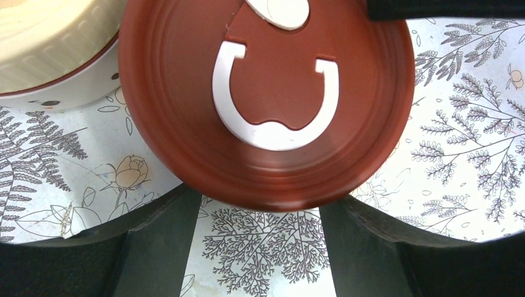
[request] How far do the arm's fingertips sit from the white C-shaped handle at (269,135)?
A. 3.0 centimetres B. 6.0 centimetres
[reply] B
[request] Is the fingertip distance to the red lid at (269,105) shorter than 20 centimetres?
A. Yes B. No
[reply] A
